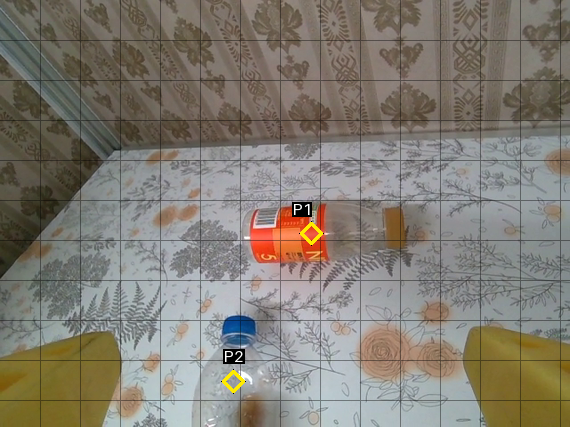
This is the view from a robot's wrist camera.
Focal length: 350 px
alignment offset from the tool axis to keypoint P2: left 0.05 m, down 0.18 m
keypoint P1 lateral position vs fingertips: right 0.02 m
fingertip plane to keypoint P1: 0.22 m
